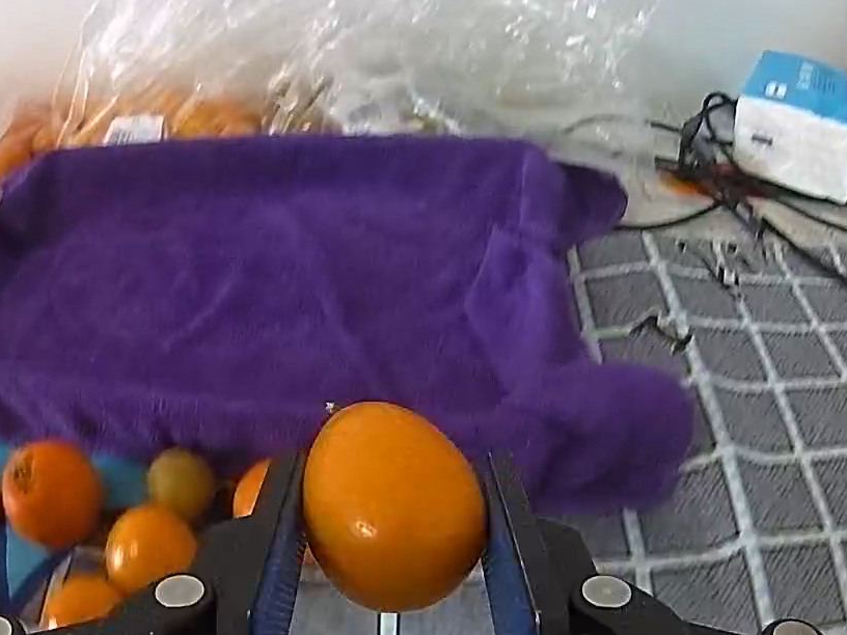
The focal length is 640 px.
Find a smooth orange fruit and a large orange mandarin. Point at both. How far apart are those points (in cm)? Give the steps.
Smooth orange fruit: pixel (54, 489), depth ~ 20.3 cm
Large orange mandarin: pixel (393, 502), depth ~ 9.6 cm
Offset in the image plane ~ 12.8 cm
Depth offset = 20.3 - 9.6 = 10.7 cm
Total distance = sqrt(offset in the image plane**2 + depth offset**2) = sqrt(12.8**2 + 10.7**2) = 16.7 cm
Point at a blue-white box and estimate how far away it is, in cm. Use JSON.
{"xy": [797, 109], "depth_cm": 33.9}
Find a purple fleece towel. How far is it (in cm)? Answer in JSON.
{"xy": [181, 292], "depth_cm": 31.8}
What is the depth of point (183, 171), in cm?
38.3
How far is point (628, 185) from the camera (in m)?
0.37
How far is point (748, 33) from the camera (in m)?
0.45
